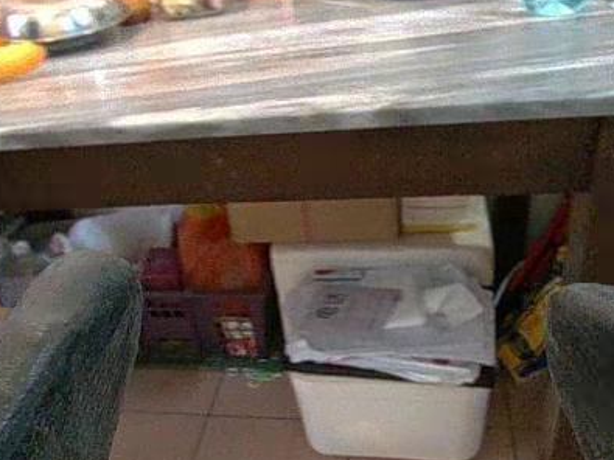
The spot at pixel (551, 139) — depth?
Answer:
50.4 centimeters
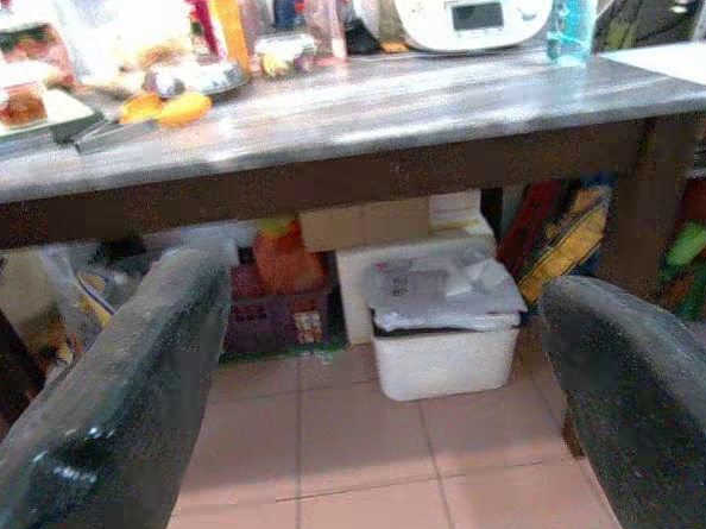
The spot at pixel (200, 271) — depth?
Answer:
8.9 centimeters
